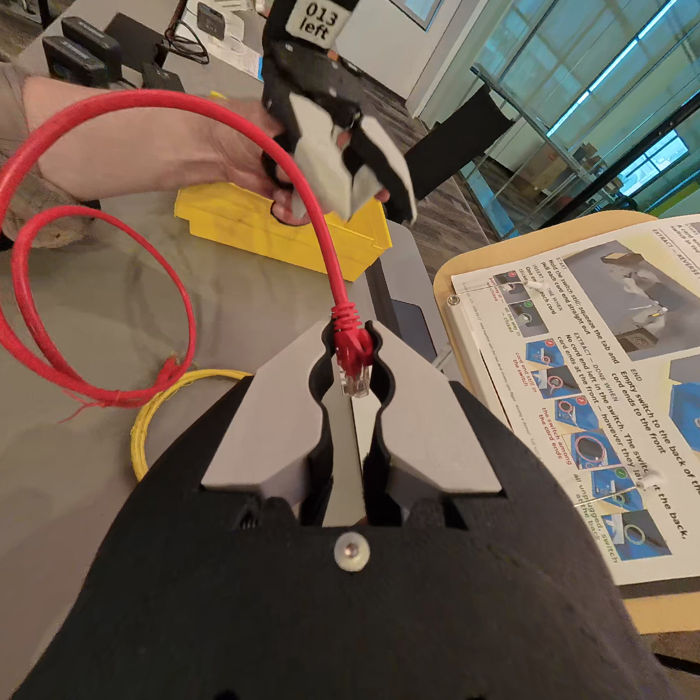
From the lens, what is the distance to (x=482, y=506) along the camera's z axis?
61mm

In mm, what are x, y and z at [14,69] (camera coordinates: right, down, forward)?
(-267, -223, 234)

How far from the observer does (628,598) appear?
189 millimetres

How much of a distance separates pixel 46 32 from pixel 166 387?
788mm

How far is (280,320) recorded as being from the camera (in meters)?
0.410

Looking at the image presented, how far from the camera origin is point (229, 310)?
1.243ft

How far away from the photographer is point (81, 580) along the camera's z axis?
209 millimetres

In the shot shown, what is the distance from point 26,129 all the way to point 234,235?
0.203 metres

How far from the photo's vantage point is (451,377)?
1.735 feet

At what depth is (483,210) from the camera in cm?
362.6

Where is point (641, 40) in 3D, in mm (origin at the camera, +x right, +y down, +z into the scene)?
(4110, -4361, 4141)

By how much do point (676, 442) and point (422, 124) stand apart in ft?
18.010

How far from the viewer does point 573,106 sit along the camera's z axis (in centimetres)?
473.4

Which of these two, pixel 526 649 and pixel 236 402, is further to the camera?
pixel 236 402

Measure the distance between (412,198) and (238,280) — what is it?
0.912 ft

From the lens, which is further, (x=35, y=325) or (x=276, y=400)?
(x=35, y=325)

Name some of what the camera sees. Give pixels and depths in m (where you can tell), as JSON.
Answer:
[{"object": "grey table", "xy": [234, 303], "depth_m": 0.389}, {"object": "red ethernet cord", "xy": [326, 242]}]

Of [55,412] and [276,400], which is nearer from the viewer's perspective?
[276,400]
